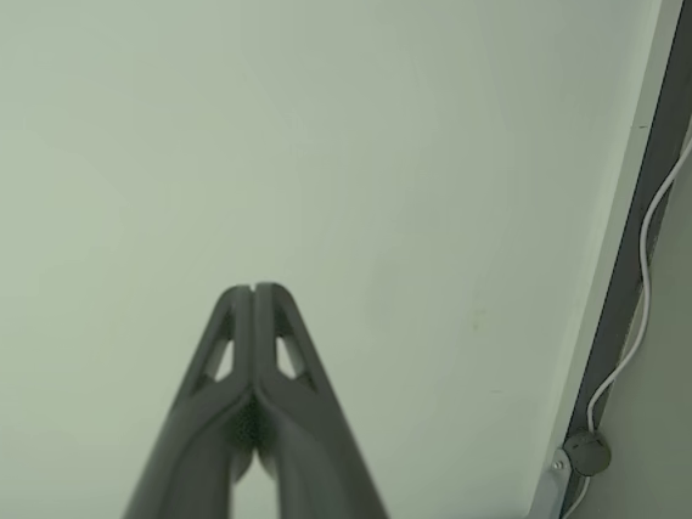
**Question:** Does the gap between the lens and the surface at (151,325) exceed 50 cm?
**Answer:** yes

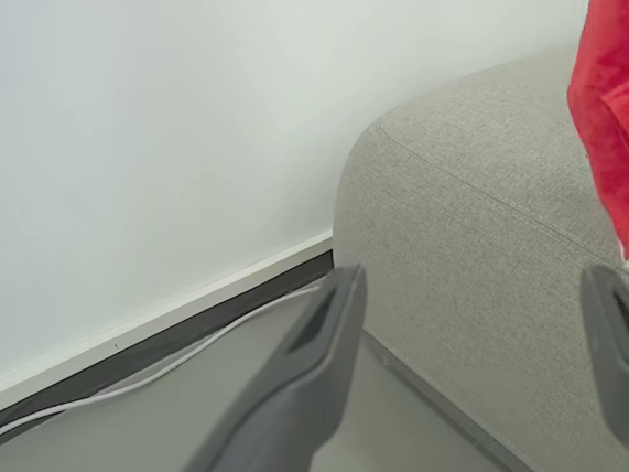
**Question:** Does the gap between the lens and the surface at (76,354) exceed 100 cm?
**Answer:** no

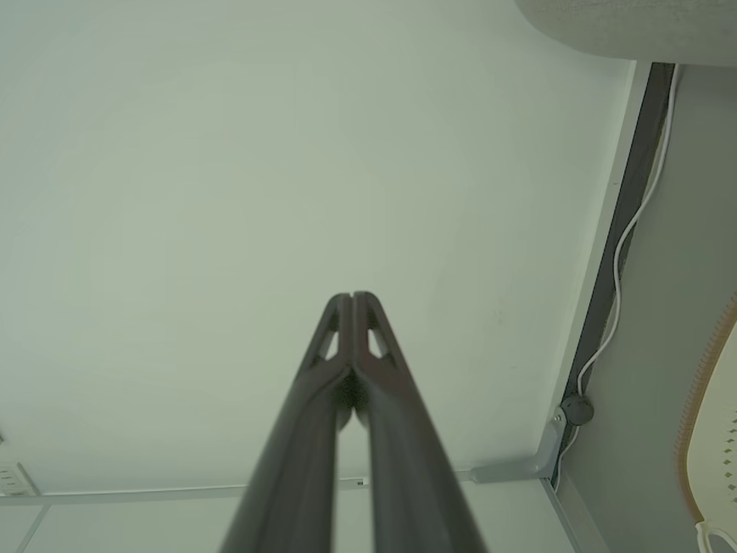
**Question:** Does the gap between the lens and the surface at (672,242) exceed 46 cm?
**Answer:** yes

